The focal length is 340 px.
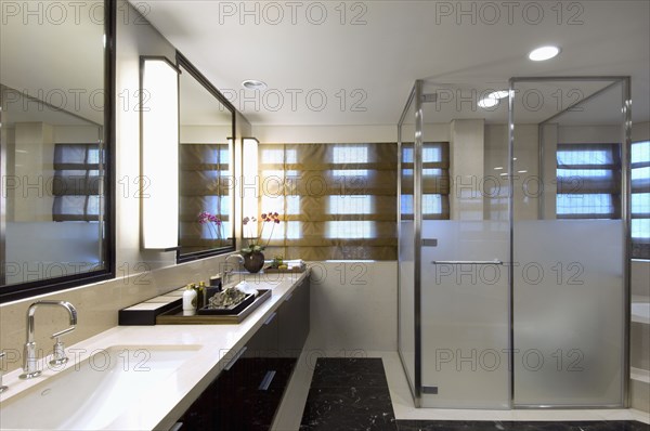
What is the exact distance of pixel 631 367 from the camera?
2.54 meters

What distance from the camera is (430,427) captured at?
2.28 meters

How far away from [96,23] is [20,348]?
128cm

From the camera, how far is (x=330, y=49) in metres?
2.03

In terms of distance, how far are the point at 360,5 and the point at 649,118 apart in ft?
10.3

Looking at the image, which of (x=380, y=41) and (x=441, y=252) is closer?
(x=380, y=41)

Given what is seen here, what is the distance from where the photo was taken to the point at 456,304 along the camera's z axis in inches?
101

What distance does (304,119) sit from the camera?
341 centimetres

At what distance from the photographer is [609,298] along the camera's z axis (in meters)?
2.47

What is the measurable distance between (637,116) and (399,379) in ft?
10.5

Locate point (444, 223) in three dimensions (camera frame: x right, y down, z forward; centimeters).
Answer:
(90, 6, 255)

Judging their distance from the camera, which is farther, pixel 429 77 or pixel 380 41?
pixel 429 77

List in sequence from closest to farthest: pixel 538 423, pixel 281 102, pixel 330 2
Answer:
pixel 330 2
pixel 538 423
pixel 281 102

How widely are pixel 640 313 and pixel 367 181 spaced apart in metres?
2.50

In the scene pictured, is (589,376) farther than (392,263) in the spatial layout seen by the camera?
No

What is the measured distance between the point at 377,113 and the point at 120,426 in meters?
3.02

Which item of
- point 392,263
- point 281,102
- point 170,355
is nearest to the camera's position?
point 170,355

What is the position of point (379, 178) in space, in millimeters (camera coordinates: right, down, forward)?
(572, -391, 3535)

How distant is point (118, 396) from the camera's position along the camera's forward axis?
1.07m

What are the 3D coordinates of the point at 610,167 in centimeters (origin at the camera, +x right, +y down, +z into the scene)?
(211, -36, 250)

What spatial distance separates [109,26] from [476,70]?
2.20 metres

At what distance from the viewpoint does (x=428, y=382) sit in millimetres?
2549

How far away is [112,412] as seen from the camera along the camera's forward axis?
3.22ft
